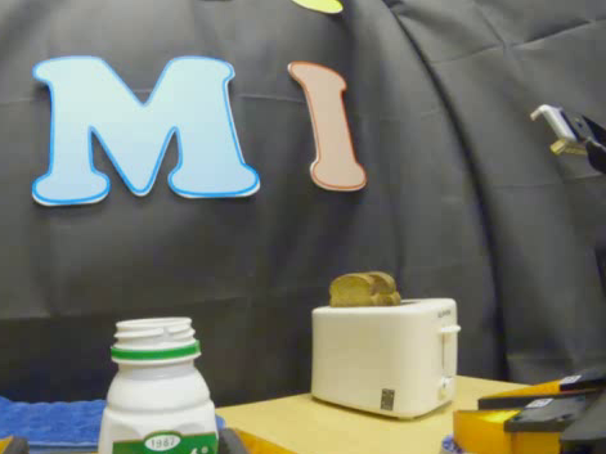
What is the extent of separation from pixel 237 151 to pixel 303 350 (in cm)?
40.3

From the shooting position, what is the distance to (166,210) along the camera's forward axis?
613 mm

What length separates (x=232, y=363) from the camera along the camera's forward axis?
62.0cm

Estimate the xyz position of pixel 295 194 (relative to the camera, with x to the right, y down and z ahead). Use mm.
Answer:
(-12, -65, 747)

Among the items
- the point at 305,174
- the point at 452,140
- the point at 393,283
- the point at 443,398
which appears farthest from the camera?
the point at 452,140

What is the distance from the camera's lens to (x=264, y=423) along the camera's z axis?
1.675 feet

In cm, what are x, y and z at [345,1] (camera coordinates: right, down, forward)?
(21.1, -72.5, 105.4)

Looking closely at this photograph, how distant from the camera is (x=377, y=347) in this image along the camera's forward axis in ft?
1.732

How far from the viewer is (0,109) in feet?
1.665

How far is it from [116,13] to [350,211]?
24.88 inches

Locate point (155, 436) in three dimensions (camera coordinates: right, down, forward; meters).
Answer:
(-0.054, 0.100, 0.144)

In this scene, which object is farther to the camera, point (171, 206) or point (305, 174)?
point (305, 174)

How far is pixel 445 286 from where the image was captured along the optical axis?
862 millimetres

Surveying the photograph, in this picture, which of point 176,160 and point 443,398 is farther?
point 176,160

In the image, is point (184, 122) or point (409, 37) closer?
point (184, 122)

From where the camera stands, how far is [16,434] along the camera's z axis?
338 mm

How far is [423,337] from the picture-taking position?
0.502 meters

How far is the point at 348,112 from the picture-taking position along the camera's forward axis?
2.902 ft

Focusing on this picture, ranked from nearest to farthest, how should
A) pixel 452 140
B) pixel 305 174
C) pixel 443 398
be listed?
pixel 443 398, pixel 305 174, pixel 452 140

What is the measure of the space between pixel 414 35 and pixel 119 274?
42.21 inches

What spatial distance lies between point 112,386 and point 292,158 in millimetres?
653

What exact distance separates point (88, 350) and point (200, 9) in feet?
2.615

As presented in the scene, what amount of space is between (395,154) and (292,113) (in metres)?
0.266
